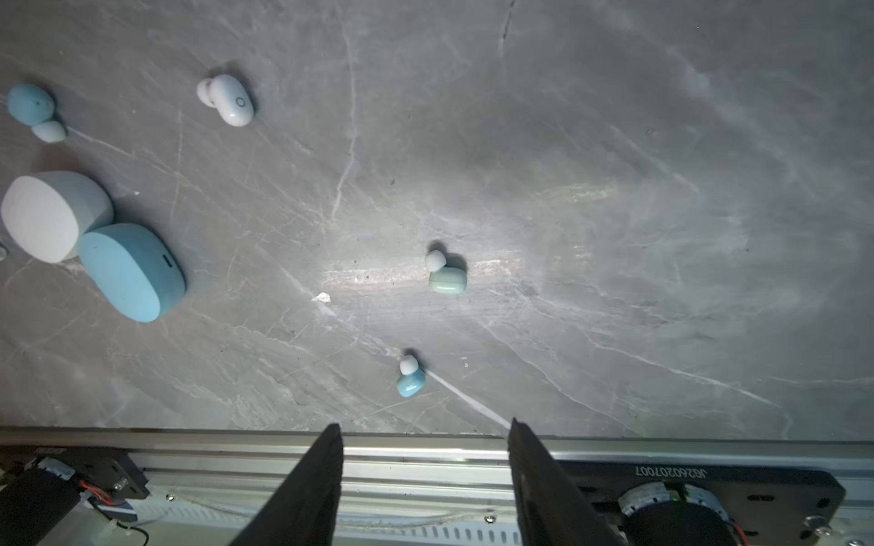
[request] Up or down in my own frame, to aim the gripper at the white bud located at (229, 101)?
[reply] up
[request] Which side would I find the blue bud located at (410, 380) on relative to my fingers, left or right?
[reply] left
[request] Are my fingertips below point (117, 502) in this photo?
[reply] no
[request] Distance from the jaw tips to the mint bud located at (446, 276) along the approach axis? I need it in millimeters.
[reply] 87 millimeters
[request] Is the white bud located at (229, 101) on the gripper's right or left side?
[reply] left
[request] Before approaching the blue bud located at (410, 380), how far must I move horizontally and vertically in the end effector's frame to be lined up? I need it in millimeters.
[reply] left by 13 millimeters / down by 68 millimeters
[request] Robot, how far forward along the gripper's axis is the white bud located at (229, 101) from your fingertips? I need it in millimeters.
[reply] 100 millimeters
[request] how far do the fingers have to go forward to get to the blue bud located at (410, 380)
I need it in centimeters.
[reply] 9.0 centimeters
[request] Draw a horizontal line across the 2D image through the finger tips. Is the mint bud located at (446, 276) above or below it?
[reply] above
